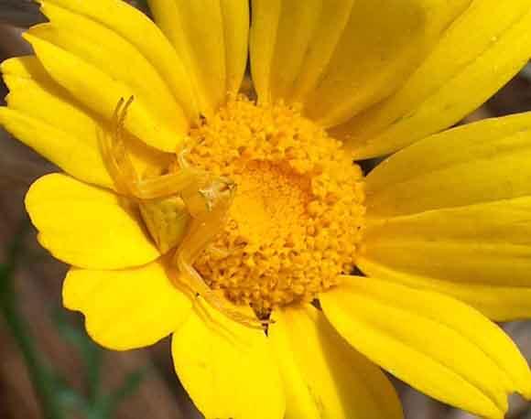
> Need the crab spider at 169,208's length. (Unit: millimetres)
Approximately 18 mm
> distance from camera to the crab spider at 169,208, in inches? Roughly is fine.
Approximately 5 in
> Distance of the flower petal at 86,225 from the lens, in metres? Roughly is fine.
Approximately 0.13 m
